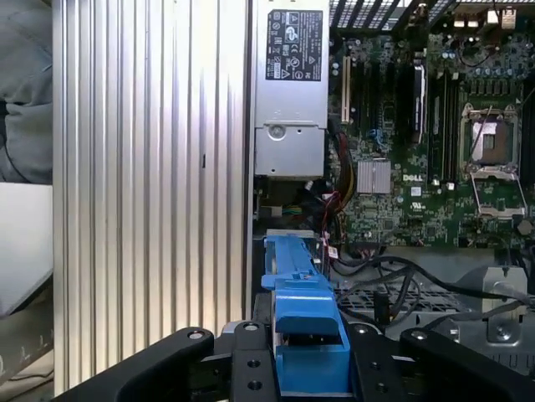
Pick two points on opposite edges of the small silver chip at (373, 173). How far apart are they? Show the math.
Actual size: about 4.3 cm
Endpoints: (373, 161), (373, 193)
Size in pixels = 193 - 161 = 32 px
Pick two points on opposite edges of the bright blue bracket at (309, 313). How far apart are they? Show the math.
Actual size: about 1.9 cm
Endpoints: (274, 320), (337, 309)
Size in pixels = sqrt((337 - 274)^2 + (320 - 309)^2) = 64 px
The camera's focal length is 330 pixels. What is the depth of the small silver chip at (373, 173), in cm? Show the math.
Distance = focal length * actual size / size in pixels = 330 * 4.3 / 32 = 44.3 cm
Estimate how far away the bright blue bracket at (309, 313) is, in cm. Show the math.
Distance = focal length * actual size / size in pixels = 330 * 1.9 / 64 = 9.8 cm
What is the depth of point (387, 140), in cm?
44.8
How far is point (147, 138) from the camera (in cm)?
48.7
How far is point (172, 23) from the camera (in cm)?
47.8
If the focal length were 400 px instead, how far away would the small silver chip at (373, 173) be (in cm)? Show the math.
Distance = focal length * actual size / size in pixels = 400 * 4.3 / 32 = 53.8 cm
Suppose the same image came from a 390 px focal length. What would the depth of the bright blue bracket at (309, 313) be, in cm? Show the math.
Distance = focal length * actual size / size in pixels = 390 * 1.9 / 64 = 11.6 cm
